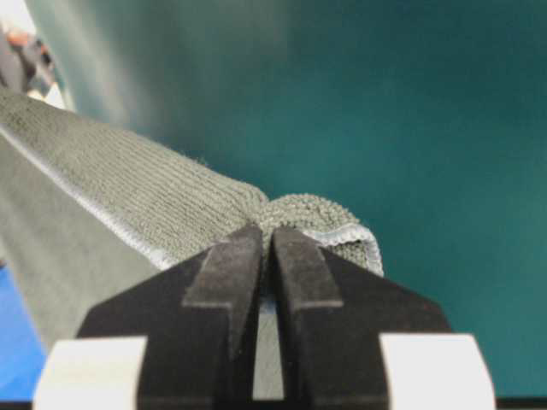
Length of the straight line joining point (x=80, y=383) and point (x=153, y=295), in meters? No need to be exact.
0.02
How far is point (x=342, y=308) from me, looking through this camera, in meters? No need to be exact.
0.09
Depth order question: does point (x=263, y=266) come after point (x=80, y=383) going away from the camera?
Yes.
dist point (x=347, y=382) to point (x=188, y=307), in meters? No need to be exact.
0.03
